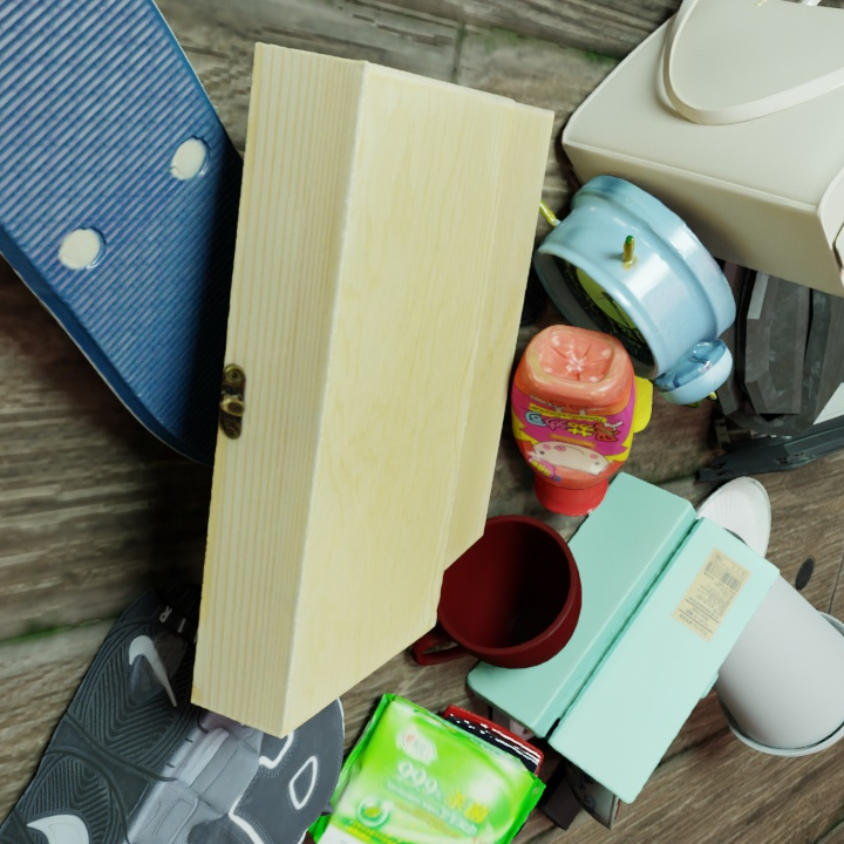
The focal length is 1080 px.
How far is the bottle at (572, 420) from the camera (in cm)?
64.2
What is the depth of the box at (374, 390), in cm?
49.2
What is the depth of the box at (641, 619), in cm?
71.2
